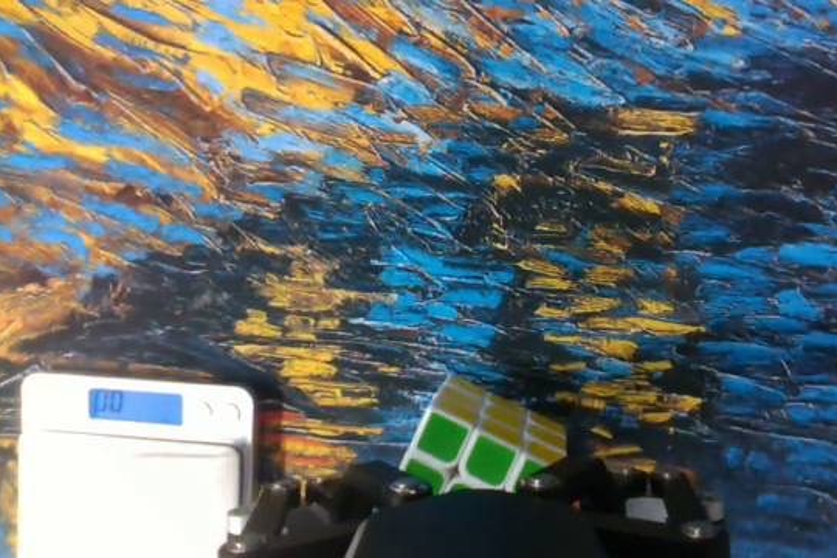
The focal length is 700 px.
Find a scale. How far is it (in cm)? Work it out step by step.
Location: (135, 450)
Edges: (19, 465), (253, 465)
Size in pixels = 253 - 19 = 234 px
Real size ~ 10.5 cm
Distance from the camera = focal length * real size / size in pixels = 700 * 10.5 / 234 = 31.4 cm
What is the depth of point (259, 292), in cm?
30.6
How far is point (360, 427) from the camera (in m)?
0.306
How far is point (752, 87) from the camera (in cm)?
28.0
